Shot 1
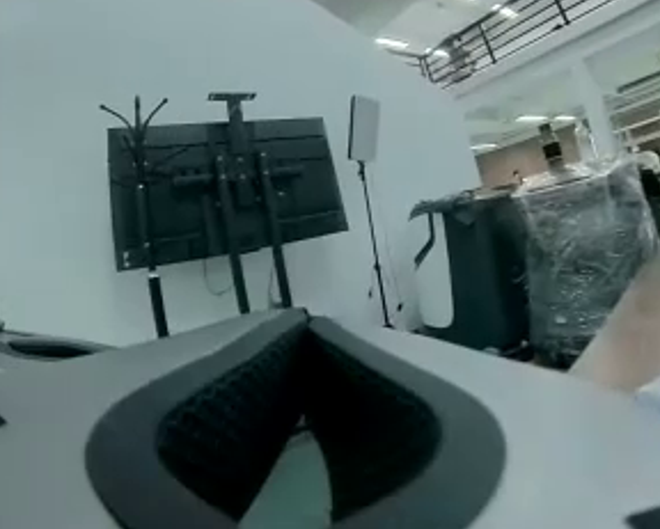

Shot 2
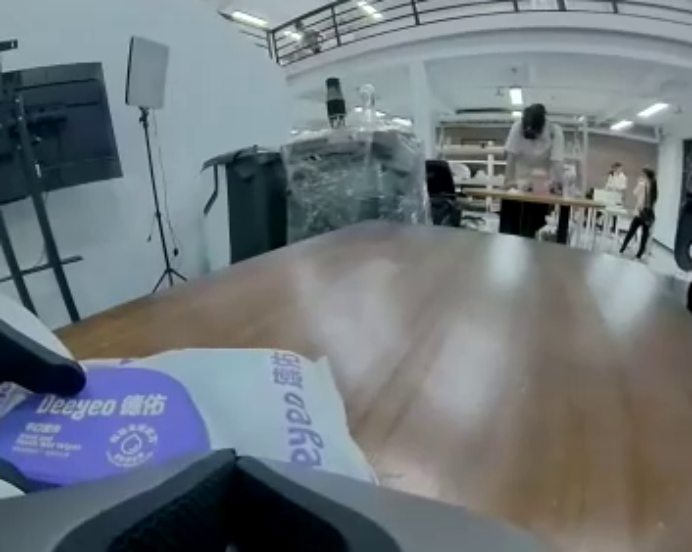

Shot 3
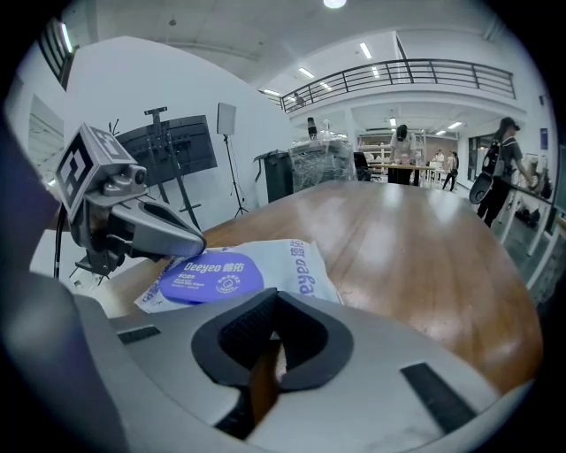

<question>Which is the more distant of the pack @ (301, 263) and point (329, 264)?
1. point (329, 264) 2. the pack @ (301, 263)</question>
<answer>1. point (329, 264)</answer>
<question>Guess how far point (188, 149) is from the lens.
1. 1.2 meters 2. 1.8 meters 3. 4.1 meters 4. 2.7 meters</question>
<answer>1. 1.2 meters</answer>
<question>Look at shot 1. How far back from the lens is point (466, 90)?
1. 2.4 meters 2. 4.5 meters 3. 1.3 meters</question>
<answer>2. 4.5 meters</answer>
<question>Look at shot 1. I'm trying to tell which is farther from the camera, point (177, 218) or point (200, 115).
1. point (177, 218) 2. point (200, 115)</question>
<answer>2. point (200, 115)</answer>
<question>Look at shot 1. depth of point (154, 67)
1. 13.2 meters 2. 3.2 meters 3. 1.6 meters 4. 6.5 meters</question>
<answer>3. 1.6 meters</answer>
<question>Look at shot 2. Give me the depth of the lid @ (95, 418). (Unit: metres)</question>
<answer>0.1 meters</answer>
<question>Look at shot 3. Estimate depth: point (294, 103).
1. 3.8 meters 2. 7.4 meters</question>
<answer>1. 3.8 meters</answer>
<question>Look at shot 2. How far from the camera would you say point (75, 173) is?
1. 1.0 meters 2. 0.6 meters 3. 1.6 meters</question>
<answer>1. 1.0 meters</answer>
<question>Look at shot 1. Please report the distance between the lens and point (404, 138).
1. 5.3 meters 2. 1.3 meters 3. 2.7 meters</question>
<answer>3. 2.7 meters</answer>
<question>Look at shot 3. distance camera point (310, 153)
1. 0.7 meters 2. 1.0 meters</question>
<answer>2. 1.0 meters</answer>
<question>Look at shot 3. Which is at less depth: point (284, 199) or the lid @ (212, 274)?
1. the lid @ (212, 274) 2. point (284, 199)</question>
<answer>1. the lid @ (212, 274)</answer>
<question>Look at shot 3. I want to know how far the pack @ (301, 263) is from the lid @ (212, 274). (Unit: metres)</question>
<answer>0.1 meters</answer>
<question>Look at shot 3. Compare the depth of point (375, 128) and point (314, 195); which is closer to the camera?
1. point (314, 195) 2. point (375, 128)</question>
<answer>1. point (314, 195)</answer>
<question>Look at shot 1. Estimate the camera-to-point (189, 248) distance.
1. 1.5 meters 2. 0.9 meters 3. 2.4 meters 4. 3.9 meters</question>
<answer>1. 1.5 meters</answer>
